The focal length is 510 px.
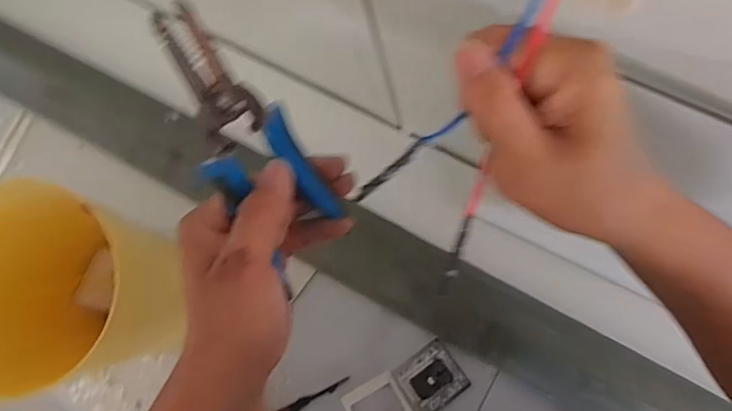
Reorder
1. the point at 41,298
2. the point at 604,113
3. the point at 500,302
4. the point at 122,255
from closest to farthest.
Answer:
the point at 604,113 < the point at 122,255 < the point at 41,298 < the point at 500,302

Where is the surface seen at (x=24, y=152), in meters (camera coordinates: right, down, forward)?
(-0.547, -0.083, 0.875)

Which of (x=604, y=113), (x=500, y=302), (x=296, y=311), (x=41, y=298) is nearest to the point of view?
(x=604, y=113)

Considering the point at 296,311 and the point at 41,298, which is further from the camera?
the point at 296,311

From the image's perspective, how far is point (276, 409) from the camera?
73.6 cm

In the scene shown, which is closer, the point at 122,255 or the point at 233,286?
the point at 233,286

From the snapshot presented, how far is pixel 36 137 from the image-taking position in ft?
2.873

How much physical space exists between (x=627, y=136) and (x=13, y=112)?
3.156ft

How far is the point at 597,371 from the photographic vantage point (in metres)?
0.648

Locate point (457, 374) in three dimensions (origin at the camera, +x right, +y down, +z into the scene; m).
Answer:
(0.131, 0.240, 0.706)

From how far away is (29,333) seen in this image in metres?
0.599

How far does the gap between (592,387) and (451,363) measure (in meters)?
0.191

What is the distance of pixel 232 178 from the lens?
276 millimetres

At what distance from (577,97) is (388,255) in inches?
23.17

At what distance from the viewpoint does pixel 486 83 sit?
0.727 ft

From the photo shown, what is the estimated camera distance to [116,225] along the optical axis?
54.0 centimetres

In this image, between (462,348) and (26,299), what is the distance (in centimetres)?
53.6

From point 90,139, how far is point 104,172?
5.8 cm

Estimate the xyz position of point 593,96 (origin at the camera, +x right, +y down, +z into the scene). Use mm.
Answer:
(99, -47, 215)

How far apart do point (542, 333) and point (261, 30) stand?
800 mm

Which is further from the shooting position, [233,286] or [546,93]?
[233,286]

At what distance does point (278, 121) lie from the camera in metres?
0.300

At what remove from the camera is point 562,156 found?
217mm
